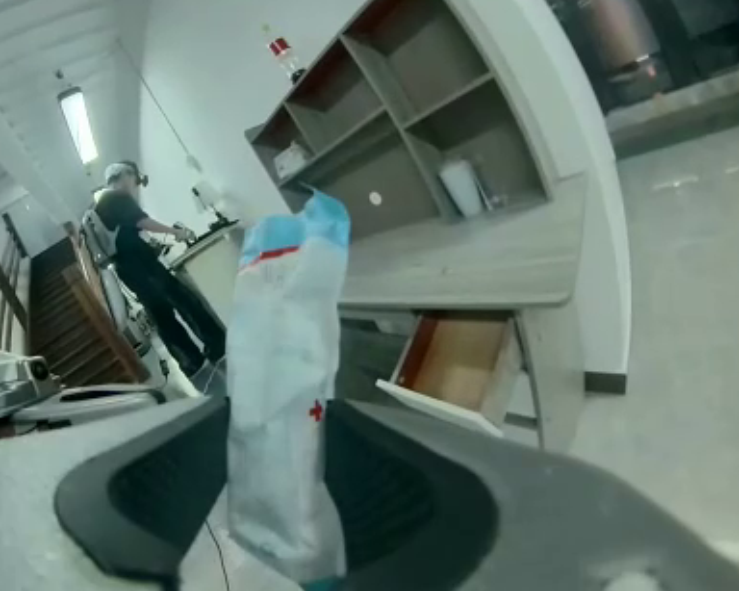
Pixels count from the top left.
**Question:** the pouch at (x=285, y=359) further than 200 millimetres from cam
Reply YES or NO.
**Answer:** NO

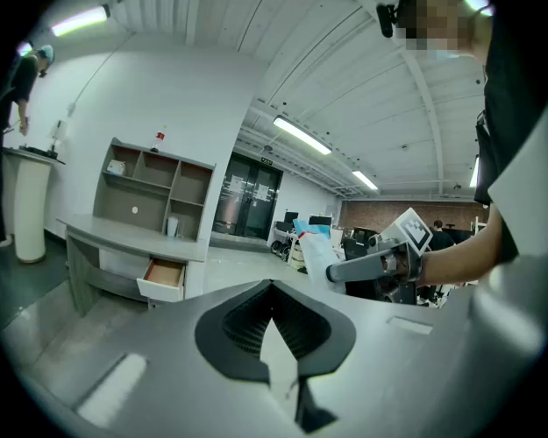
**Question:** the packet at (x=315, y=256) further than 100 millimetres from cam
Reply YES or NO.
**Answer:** YES

